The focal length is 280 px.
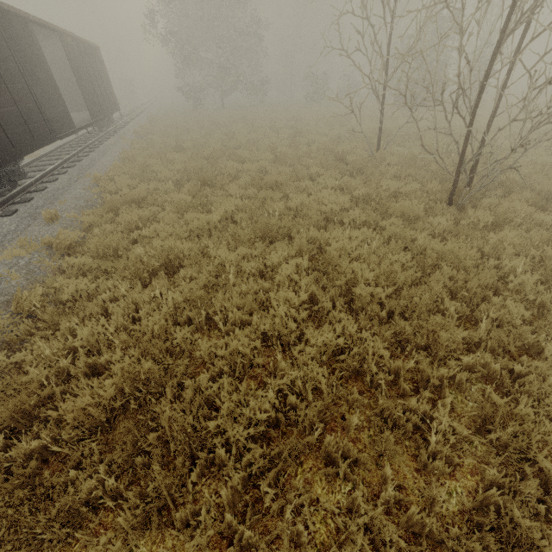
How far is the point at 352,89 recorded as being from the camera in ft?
104

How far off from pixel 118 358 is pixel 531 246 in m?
7.01

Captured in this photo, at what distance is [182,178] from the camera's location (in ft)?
34.6

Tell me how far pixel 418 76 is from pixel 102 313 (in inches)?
1004

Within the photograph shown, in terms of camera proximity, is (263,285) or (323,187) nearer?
(263,285)

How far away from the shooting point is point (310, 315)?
181 inches

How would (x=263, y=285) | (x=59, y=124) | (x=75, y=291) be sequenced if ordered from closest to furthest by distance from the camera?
(x=263, y=285) → (x=75, y=291) → (x=59, y=124)

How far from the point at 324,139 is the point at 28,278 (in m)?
13.2

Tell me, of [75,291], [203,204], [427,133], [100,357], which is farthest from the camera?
[427,133]

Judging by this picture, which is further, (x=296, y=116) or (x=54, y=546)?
(x=296, y=116)

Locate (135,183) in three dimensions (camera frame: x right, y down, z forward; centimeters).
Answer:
(-484, -320, 952)

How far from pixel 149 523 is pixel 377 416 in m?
2.49

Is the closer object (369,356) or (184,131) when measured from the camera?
(369,356)

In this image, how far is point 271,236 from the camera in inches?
240

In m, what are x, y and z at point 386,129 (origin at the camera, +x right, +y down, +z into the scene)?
(5.87, -7.74, 14.61)

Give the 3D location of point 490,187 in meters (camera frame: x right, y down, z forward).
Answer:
(6.03, -2.49, 7.77)

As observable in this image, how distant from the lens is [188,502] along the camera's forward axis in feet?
8.72

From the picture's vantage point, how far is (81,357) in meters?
3.69

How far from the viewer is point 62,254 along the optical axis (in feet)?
20.1

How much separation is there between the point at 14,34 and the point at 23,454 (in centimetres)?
1230

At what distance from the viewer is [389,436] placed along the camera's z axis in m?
2.70

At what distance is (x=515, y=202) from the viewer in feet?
20.2
